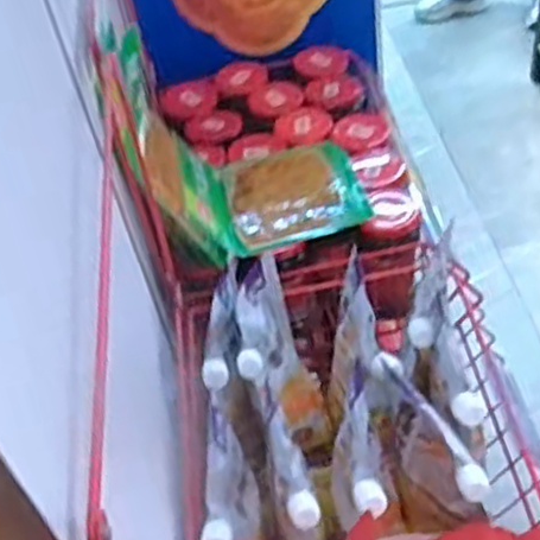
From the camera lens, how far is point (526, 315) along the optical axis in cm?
193.4

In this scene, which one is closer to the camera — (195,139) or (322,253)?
(322,253)

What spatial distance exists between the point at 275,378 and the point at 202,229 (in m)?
0.15

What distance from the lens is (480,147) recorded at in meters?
2.38

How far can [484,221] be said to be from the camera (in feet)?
7.36

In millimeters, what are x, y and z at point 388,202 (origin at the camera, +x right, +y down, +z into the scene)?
(115, -65, 782)

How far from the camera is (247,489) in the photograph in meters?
0.60

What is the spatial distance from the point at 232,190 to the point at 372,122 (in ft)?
0.56

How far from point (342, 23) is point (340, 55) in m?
0.04

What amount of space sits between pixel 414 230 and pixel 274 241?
13.5 centimetres

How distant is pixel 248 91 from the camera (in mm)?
957

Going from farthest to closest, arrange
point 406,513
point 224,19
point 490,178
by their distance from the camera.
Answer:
point 490,178 → point 224,19 → point 406,513

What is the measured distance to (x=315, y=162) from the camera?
0.84 meters

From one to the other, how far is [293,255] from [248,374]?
180 millimetres

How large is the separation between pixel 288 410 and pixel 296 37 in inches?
19.79

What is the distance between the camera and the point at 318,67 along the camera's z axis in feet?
3.20

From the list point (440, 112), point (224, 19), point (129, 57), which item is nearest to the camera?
point (129, 57)

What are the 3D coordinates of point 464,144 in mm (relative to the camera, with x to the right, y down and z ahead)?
(585, -376, 2424)

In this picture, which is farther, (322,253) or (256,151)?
(256,151)

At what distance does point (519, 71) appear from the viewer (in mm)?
2641

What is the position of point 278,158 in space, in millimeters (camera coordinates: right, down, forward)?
(9, -117, 856)

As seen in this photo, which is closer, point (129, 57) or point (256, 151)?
point (129, 57)

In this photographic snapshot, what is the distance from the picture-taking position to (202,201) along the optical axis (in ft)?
2.50
